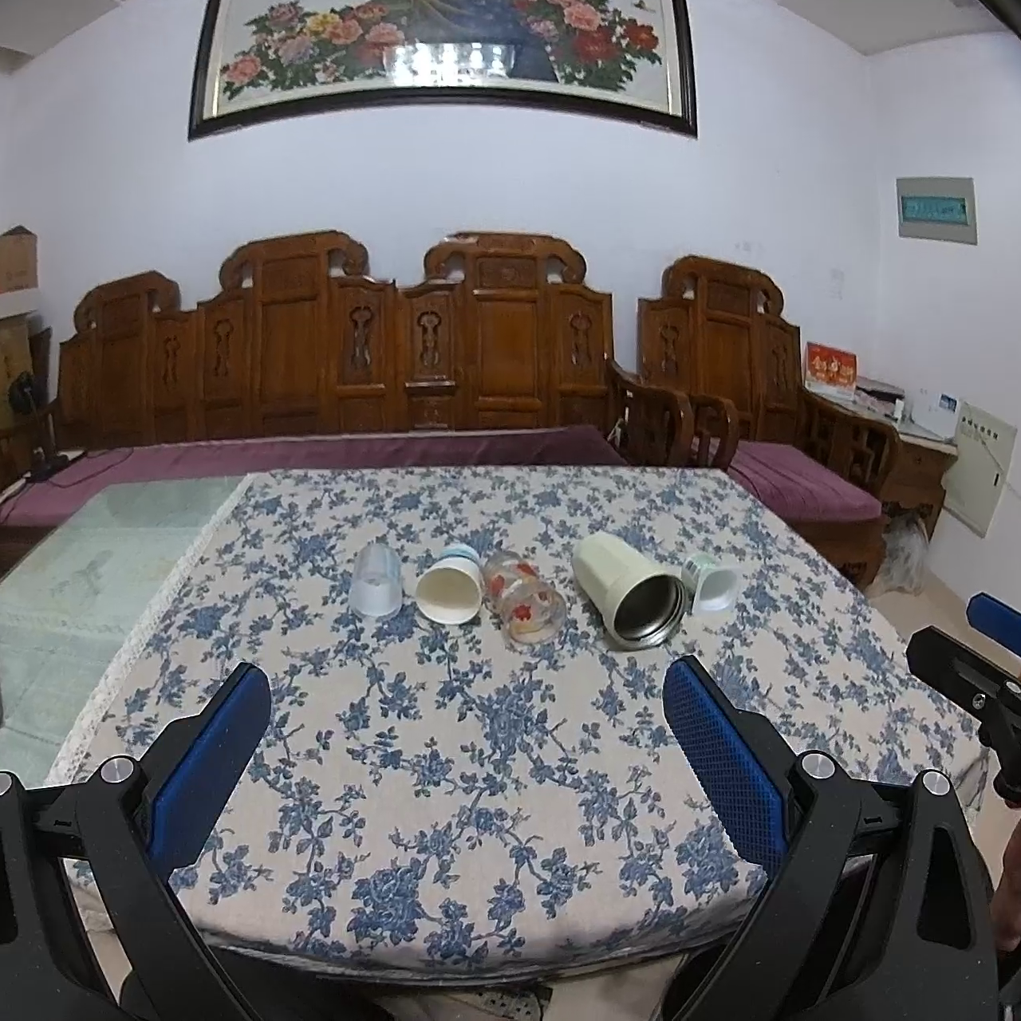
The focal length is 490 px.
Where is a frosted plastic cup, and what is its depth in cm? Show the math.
Location: (378, 569)
Opposite edges: (372, 617), (383, 543)
Apparent size = sqrt((383 - 372)^2 + (617 - 543)^2) = 75 px
Actual size ≈ 8.7 cm
Depth = focal length * actual size / apparent size = 490 * 8.7 / 75 = 56.8 cm
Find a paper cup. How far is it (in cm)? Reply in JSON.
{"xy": [710, 580], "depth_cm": 52.7}
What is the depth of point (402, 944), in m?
0.227
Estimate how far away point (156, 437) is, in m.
1.492
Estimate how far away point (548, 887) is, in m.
0.267
